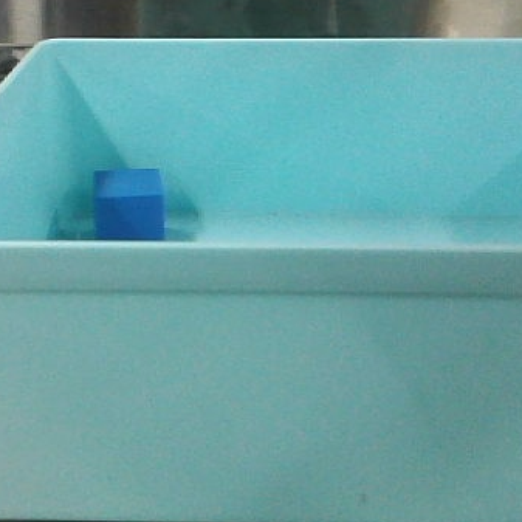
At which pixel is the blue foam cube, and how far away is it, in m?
(130, 203), 0.376 m
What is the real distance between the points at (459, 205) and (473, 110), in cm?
5.4
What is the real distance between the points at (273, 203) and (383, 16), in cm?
26.7
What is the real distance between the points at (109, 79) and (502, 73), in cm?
21.0
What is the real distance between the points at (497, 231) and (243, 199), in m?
0.140
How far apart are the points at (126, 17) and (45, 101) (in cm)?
24.2
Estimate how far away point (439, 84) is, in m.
0.407
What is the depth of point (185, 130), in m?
0.421
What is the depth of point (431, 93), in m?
0.408
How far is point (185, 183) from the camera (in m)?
0.432
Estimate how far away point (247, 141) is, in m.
0.421
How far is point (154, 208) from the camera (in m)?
0.379
